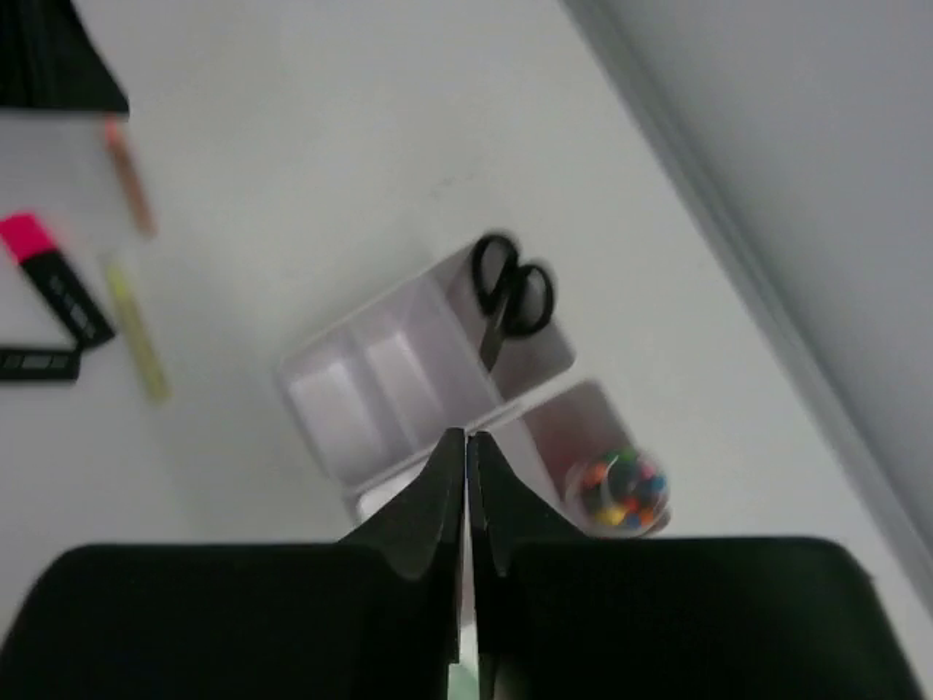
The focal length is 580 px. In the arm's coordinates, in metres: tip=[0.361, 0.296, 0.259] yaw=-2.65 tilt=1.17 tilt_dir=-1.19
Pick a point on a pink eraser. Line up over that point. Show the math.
Pink eraser: pixel (24, 234)
Spot straight below the gripper: (373, 501)
Error right in the picture ≈ -0.241 m
Error up in the picture ≈ 0.170 m
Picture right, in the arm's axes = (cos(yaw), sin(yaw)) = (cos(-2.65), sin(-2.65)) = (-0.882, -0.472)
Picture up, in the arm's axes = (-sin(yaw), cos(yaw)) = (0.472, -0.882)
Move = error right * picture right + error up * picture up = -0.241 * (-0.882, -0.472) + 0.170 * (0.472, -0.882) = (0.293, -0.036) m
New position = tip + move = (0.361, 0.296) + (0.293, -0.036) = (0.654, 0.260) m
Length of the move = sqrt(0.293^2 + (-0.036)^2) = 0.295 m
Lined up before moving (within 0.02 m)? 0.295 >= 0.02, so no
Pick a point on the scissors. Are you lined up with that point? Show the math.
Scissors: pixel (513, 292)
Spot straight below the gripper: (373, 501)
Error right in the picture ≈ 0.065 m
Error up in the picture ≈ 0.113 m
Picture right, in the arm's axes = (cos(yaw), sin(yaw)) = (cos(-2.65), sin(-2.65)) = (-0.882, -0.472)
Picture up, in the arm's axes = (-sin(yaw), cos(yaw)) = (0.472, -0.882)
Move = error right * picture right + error up * picture up = 0.065 * (-0.882, -0.472) + 0.113 * (0.472, -0.882) = (-0.004, -0.130) m
New position = tip + move = (0.361, 0.296) + (-0.004, -0.130) = (0.357, 0.166) m
Length of the move = sqrt((-0.004)^2 + (-0.130)^2) = 0.130 m
Lined up (within 0.02 m)? 0.130 >= 0.02, so no
